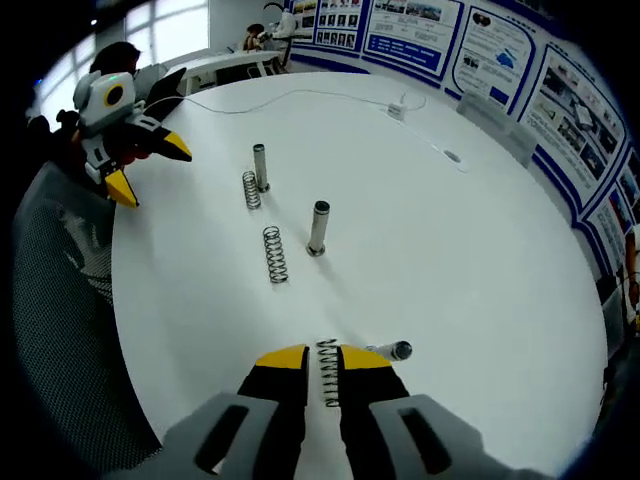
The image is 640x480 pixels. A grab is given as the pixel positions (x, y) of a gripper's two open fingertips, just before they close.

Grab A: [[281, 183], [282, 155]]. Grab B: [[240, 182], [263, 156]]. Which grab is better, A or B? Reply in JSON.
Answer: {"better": "B", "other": "slips"}

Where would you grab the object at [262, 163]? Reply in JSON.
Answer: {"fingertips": [[237, 176], [283, 163]]}

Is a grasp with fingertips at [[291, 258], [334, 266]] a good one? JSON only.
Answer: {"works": false, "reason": "misses"}

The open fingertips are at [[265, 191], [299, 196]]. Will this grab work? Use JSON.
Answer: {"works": false, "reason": "misses"}

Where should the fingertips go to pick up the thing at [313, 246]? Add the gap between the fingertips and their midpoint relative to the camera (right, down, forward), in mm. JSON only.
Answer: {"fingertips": [[299, 227], [338, 233]], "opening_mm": 33, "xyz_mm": [-5, -13, 173]}

